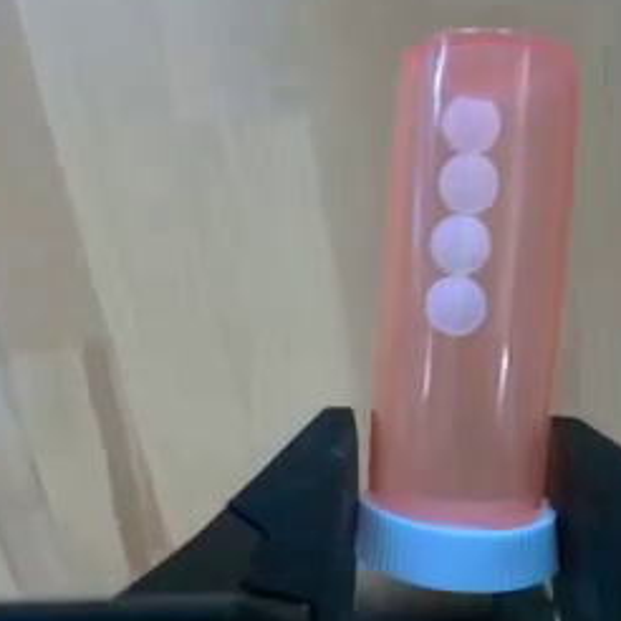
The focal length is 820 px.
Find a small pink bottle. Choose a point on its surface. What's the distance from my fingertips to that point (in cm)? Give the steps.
Where the fingertips would meet: at (454, 447), depth ≈ 11.0 cm
Small pink bottle: at (458, 521), depth ≈ 9.1 cm
Forward = object depth - fingertip depth = 9.1 - 11.0 = -1.9 cm
Right of the fingertips ≈ -0.1 cm
Down from the fingertips ≈ 0.5 cm
Total distance = √(forward² + right² + down²) = √((-1.9)² + (-0.1)² + 0.5²) = 2.0 cm
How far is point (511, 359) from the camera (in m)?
0.094
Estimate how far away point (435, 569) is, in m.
0.088
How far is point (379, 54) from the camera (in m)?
0.284
